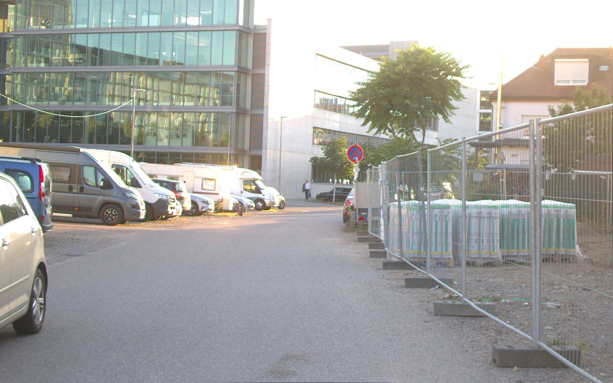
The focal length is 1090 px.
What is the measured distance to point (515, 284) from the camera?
1654 cm

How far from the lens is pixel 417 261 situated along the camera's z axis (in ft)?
60.2

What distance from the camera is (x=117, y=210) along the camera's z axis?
120 ft

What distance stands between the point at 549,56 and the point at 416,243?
3980 cm

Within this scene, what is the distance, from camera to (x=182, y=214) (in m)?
43.5

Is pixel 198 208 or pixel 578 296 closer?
pixel 578 296

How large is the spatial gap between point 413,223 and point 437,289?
3.13m

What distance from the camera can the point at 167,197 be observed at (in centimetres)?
4053

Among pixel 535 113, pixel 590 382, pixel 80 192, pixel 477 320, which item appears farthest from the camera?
pixel 535 113

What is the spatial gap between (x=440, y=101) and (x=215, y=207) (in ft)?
55.9

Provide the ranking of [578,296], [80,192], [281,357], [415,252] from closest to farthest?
[281,357], [578,296], [415,252], [80,192]

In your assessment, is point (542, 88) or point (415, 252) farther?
point (542, 88)

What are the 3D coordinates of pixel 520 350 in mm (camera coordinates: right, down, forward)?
(1959, 1461, 9894)

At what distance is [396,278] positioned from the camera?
17.5 meters

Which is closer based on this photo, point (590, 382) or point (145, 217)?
point (590, 382)

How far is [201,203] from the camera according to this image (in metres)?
50.7

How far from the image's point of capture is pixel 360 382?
8.32 meters

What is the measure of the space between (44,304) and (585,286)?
29.8 ft

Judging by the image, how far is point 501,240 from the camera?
20.3 meters

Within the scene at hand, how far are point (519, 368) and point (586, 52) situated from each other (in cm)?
5189

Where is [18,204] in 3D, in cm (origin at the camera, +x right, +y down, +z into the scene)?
(-255, 15, 977)

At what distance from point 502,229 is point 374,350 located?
11013mm

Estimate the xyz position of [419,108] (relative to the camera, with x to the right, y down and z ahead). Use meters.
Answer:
(3.88, -2.66, 36.82)
